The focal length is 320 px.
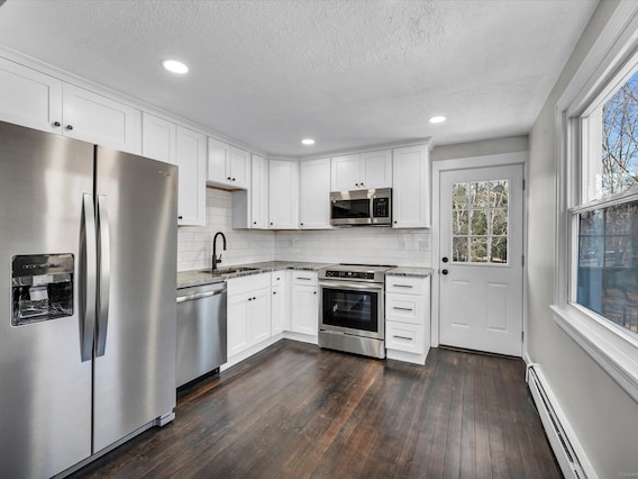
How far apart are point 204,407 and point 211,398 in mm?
131

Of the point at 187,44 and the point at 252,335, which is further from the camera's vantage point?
the point at 252,335

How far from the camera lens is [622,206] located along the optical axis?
1.41m

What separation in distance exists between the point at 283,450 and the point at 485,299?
2.67m

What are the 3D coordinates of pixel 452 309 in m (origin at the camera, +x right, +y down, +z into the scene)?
(1.54, 0.81, 3.65)

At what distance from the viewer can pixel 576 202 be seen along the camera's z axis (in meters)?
1.91

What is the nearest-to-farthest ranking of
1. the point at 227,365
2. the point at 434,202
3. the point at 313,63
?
the point at 313,63 < the point at 227,365 < the point at 434,202

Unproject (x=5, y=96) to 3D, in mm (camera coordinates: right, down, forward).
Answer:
(-1807, -824, 1814)

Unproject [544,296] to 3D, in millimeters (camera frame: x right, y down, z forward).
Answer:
(1771, 446, 2479)

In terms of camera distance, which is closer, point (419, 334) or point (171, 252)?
point (171, 252)

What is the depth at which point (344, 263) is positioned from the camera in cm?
422

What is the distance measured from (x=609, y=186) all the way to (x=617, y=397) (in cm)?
97

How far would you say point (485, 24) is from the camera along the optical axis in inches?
63.0

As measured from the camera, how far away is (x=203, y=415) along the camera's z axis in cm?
231

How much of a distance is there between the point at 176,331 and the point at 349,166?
2.63 metres

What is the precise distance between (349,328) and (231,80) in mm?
2672

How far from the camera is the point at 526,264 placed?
326 cm

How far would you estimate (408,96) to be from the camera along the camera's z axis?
2.42 m

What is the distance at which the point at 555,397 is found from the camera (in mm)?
2096

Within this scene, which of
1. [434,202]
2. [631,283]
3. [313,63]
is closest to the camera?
[631,283]

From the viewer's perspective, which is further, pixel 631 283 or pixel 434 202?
pixel 434 202

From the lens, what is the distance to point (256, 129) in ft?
10.5

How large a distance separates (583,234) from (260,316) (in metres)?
2.89
